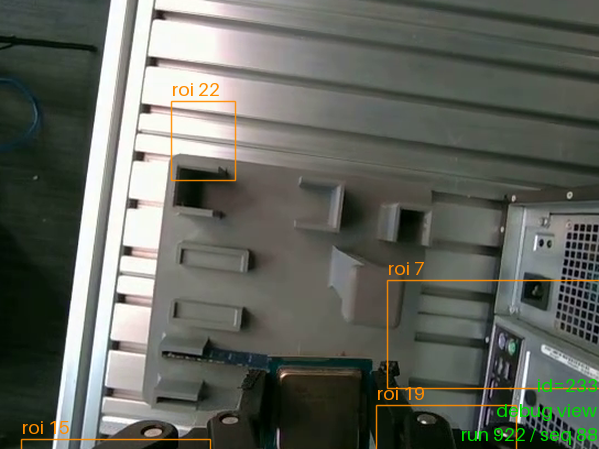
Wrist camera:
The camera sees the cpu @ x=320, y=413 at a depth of 155 mm.
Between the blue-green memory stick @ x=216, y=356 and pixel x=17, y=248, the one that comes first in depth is the blue-green memory stick @ x=216, y=356.
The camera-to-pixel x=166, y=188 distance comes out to 352 mm.
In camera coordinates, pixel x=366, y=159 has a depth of 368 mm.
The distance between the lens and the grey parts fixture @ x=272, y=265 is 359 mm.
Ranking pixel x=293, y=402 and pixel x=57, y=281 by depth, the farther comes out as pixel x=57, y=281.
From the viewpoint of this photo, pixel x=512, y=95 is 369 mm away.
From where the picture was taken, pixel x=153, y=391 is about 336 mm away.
